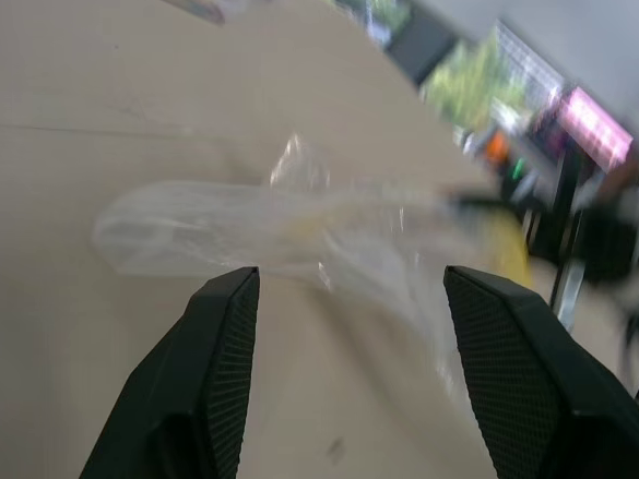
distance from camera to the spot at [140, 131], in m? 0.247
From where this photo was taken, how far away is the spot at [233, 434], in m? 0.071
How far into the scene is the spot at [148, 112], counting from the camera, in m? 0.261
What depth would a depth sensor at the camera report for the spot at [353, 356], in m? 0.232
In this picture, how far from the camera is the spot at [202, 385], in m? 0.061
How far back from the lens is the spot at [180, 168], in m? 0.244
Is the gap between the camera and the spot at [174, 141] smaller than 0.1 m? no
Give an estimate of the distance between the spot at [140, 131] and the spot at [174, 141]. Answer in m. 0.019
